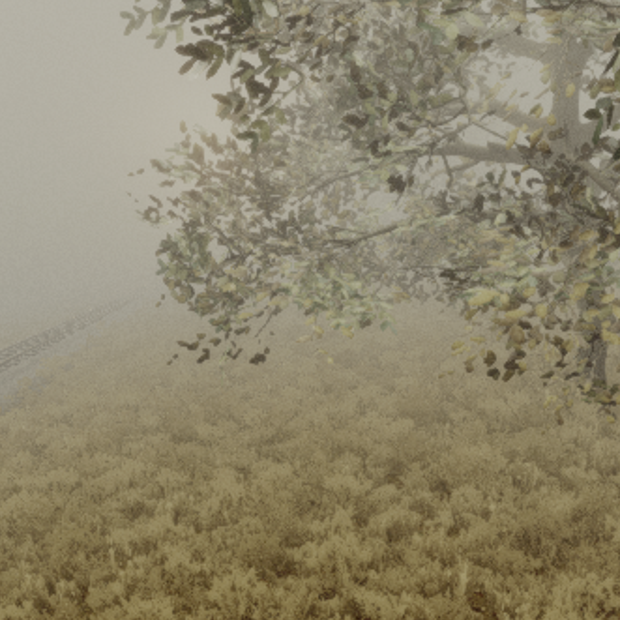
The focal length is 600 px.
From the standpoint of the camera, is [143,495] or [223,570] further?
[143,495]

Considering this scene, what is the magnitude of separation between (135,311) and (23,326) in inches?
352

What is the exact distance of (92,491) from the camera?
27.7 ft

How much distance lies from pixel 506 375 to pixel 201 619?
448 cm

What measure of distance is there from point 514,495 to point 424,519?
3.59 feet

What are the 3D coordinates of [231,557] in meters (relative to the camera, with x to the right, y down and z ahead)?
(-0.93, 2.94, 6.71)

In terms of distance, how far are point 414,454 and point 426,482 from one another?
0.76 meters

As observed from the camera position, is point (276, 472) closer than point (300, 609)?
No

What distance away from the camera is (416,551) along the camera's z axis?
617cm

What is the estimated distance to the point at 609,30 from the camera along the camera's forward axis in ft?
18.1

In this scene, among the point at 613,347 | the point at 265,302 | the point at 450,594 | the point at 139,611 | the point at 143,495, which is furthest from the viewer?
the point at 265,302

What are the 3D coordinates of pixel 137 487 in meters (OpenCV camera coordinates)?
(-2.58, 2.67, 8.39)

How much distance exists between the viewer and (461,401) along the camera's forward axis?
10.8 metres

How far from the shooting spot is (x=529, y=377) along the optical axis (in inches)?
490

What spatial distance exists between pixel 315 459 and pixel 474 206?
383cm

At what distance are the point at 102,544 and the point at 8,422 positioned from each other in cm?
792

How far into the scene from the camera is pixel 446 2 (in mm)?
5478

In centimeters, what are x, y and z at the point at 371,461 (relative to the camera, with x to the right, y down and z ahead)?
(89, 234, 916)

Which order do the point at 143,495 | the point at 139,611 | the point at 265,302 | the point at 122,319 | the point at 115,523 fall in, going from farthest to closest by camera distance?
1. the point at 122,319
2. the point at 265,302
3. the point at 143,495
4. the point at 115,523
5. the point at 139,611

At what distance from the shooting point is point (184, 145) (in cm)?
920

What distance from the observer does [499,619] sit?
5356 mm

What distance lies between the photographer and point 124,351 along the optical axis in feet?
73.2

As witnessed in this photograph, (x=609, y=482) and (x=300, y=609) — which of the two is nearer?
(x=300, y=609)
